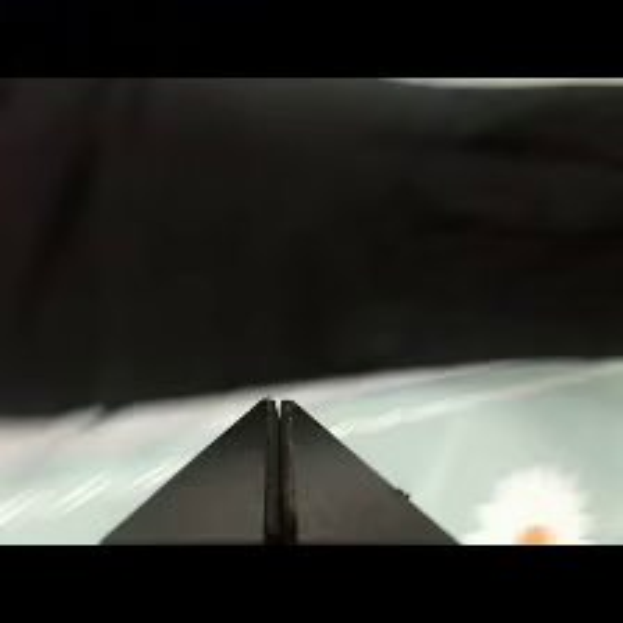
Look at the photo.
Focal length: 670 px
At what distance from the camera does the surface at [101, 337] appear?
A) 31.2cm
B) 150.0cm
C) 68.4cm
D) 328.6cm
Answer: A
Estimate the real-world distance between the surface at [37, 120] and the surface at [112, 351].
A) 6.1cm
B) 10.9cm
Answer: B
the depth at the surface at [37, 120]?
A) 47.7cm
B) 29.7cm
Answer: B
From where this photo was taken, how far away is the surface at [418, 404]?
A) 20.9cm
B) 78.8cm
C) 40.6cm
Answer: C
